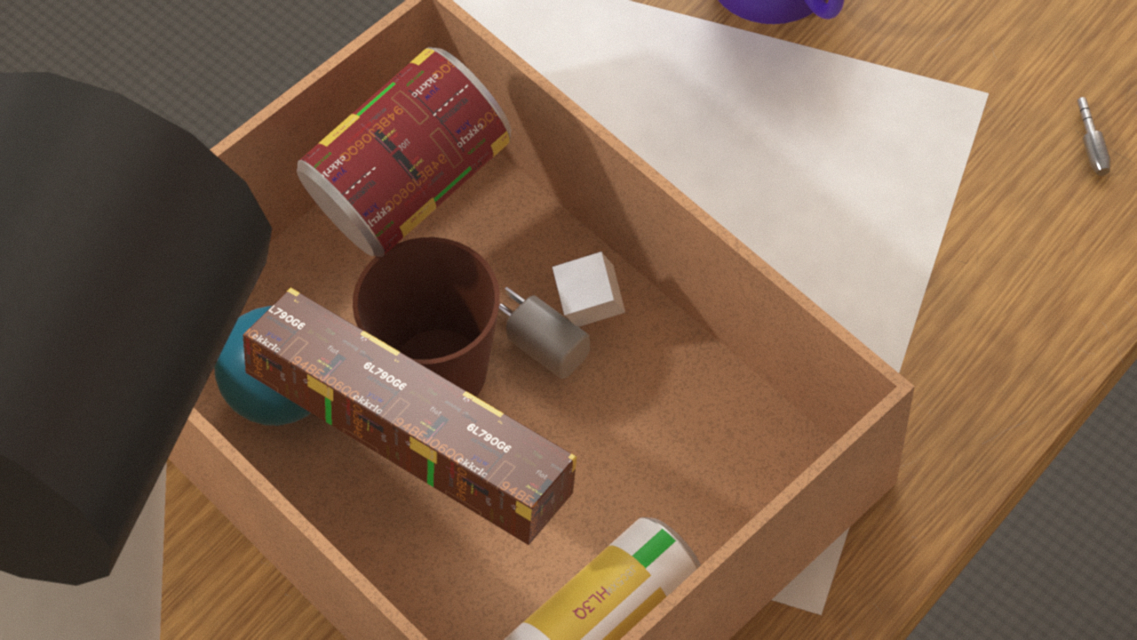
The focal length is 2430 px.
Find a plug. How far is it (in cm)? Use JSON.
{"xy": [1093, 141], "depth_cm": 154.9}
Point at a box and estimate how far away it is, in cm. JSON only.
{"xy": [409, 415], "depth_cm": 135.1}
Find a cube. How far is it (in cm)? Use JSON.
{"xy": [588, 289], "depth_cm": 145.2}
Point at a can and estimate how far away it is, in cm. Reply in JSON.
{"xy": [405, 151], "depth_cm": 139.2}
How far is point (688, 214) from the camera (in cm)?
140.8
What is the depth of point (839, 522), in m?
1.411
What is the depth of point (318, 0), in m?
2.819
